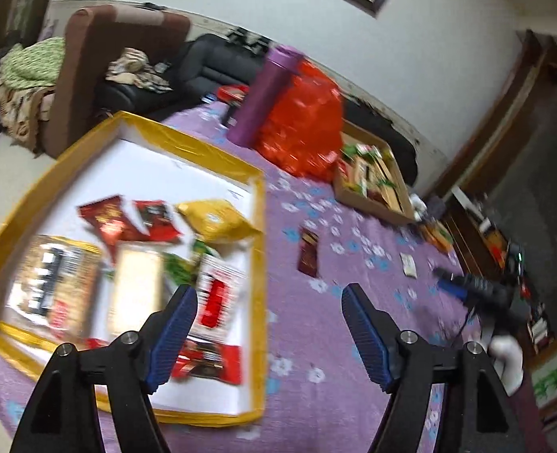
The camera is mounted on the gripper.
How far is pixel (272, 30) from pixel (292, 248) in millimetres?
1704

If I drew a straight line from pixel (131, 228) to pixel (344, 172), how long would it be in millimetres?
448

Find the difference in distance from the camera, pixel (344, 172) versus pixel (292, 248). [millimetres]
190

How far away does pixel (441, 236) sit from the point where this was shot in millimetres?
607

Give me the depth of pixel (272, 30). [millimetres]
1323

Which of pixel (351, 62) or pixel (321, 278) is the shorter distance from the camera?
pixel (321, 278)

